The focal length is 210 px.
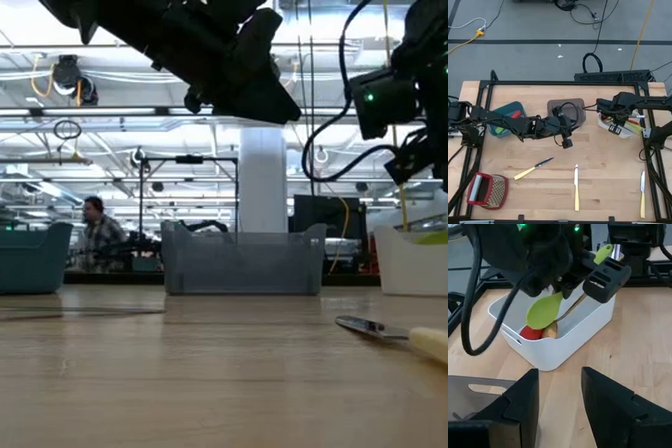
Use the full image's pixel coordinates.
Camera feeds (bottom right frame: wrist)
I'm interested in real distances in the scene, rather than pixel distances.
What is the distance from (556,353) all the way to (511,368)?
0.090 meters

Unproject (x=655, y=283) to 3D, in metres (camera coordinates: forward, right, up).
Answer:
(0.447, 0.189, 0.105)

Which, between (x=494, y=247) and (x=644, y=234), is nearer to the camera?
(x=494, y=247)

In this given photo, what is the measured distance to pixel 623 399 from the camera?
0.239 feet

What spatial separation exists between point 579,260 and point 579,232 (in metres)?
0.033

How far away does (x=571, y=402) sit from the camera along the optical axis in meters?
0.295

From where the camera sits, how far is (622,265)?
10.43 inches

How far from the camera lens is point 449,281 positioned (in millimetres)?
2601

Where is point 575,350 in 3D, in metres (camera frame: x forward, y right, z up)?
(0.358, 0.025, -0.025)

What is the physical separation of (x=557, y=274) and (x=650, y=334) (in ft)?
0.671

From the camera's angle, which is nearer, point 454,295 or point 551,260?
point 551,260

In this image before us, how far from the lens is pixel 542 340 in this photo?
279mm

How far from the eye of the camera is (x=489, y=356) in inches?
14.95

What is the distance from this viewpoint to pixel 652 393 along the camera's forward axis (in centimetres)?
29.0

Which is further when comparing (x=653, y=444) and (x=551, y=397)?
(x=551, y=397)

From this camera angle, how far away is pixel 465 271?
2.711m

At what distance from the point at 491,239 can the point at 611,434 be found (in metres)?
0.161
